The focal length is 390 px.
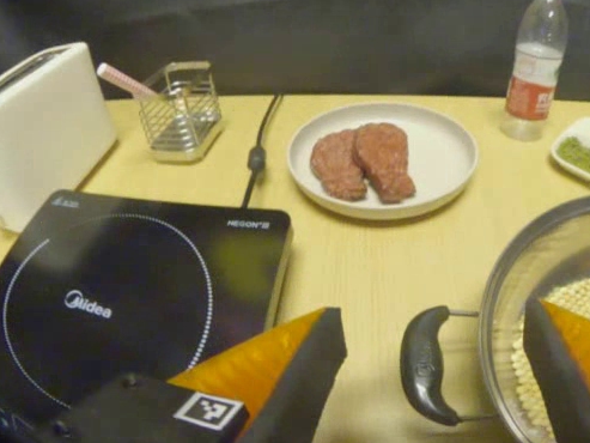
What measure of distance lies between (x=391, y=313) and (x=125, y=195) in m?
0.351

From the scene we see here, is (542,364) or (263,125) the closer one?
(542,364)

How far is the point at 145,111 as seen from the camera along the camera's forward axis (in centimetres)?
45.7

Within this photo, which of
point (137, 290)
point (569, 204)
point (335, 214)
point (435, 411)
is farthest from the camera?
point (335, 214)

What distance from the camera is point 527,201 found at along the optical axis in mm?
340

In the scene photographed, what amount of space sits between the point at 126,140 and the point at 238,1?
0.970 ft

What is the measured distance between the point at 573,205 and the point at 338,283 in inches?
7.88

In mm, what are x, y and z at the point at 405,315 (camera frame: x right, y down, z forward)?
(80, 86, 284)

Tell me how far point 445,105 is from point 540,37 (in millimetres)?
197

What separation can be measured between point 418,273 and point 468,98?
36.7cm

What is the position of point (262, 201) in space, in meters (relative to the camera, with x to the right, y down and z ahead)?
(-0.035, -0.023, 0.409)

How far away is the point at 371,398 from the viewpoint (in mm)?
240

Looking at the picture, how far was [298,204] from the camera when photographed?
0.400m

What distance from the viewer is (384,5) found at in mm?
458

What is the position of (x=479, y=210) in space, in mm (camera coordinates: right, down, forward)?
(181, -9, 348)

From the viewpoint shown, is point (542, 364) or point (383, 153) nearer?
point (542, 364)

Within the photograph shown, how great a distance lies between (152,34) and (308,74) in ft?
0.951

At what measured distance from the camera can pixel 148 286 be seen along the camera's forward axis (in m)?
0.273

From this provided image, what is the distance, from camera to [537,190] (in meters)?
0.347

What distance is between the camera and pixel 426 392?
152 millimetres

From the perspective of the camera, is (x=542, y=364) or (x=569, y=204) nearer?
(x=542, y=364)

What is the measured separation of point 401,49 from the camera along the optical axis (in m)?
0.507

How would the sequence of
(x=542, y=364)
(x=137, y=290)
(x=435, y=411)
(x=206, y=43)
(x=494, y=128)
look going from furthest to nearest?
(x=206, y=43) → (x=494, y=128) → (x=137, y=290) → (x=435, y=411) → (x=542, y=364)
